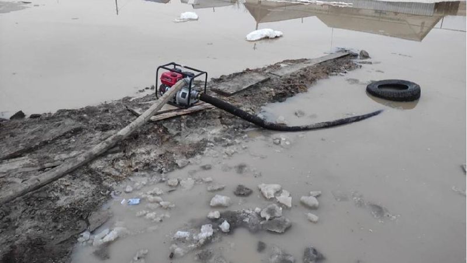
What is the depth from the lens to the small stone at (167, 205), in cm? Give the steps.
Opposite edges: (159, 204), (175, 205)
Real span across the view: about 15.8 cm
Span in pixels = sqrt((175 - 159)^2 + (205 - 204)^2) = 16 px
Focal length: about 320 px
Distance from the camera = focal length * real span / span in pixels = 320 * 15.8 / 16 = 316.0 cm
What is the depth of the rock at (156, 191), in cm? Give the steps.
Opposite edges: (146, 191), (163, 192)
Real span across the view: about 18.2 cm
Span in pixels = sqrt((163 - 146)^2 + (192 - 191)^2) = 17 px
Distance from the camera = focal length * real span / span in pixels = 320 * 18.2 / 17 = 342.6 cm
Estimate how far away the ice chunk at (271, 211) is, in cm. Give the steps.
Opposite edges: (260, 214), (282, 208)
Real span across the view: about 23.0 cm
Span in pixels = sqrt((282 - 260)^2 + (214 - 208)^2) = 23 px
Distance from the camera = focal length * real span / span in pixels = 320 * 23.0 / 23 = 320.0 cm
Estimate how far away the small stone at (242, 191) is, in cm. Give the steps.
Opposite edges: (233, 191), (252, 191)
Real span across the view: about 20.8 cm
Span in pixels = 252 - 233 = 19 px
Distance from the camera = focal length * real span / span in pixels = 320 * 20.8 / 19 = 350.3 cm
